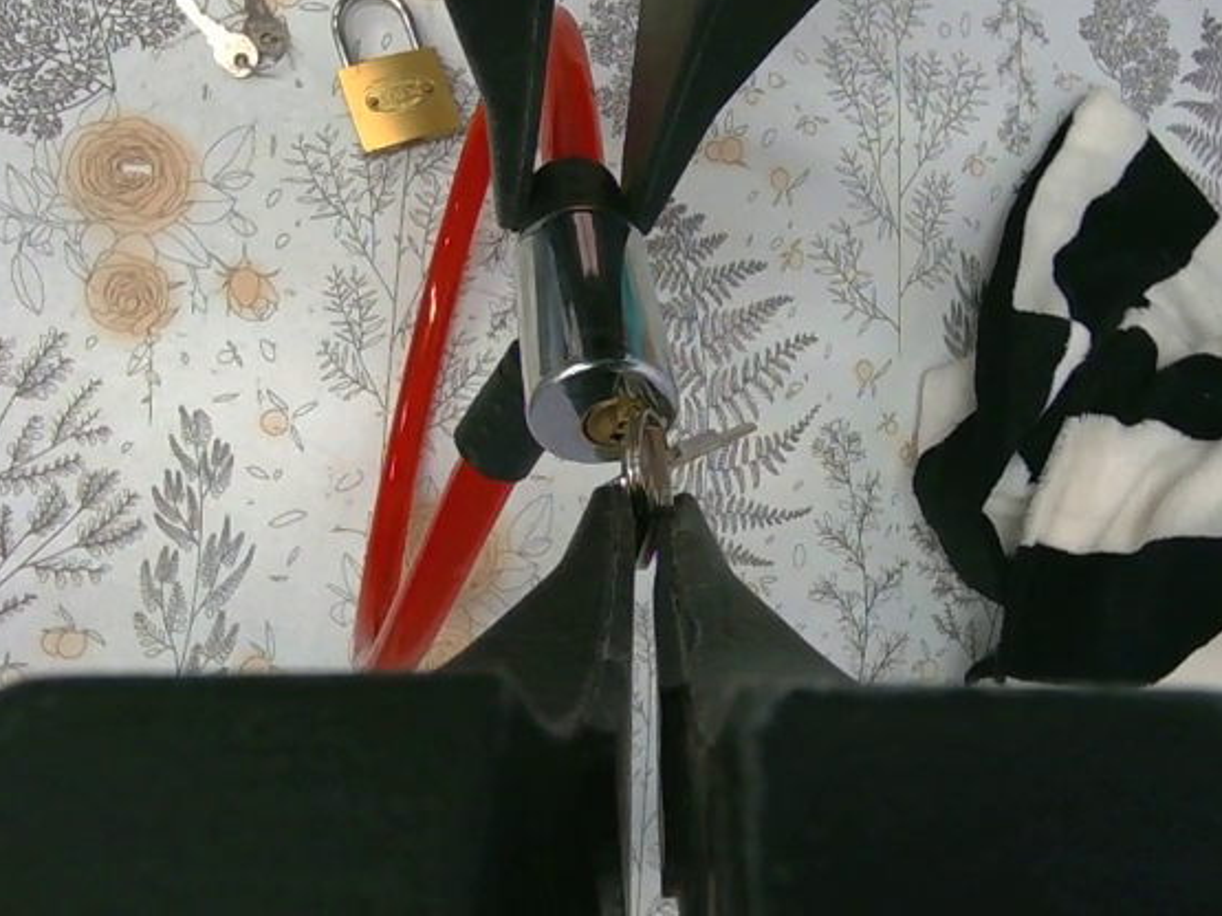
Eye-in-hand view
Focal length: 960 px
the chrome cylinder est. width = 23 mm
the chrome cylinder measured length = 46 mm
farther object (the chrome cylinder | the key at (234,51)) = The key
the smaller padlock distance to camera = 339 mm
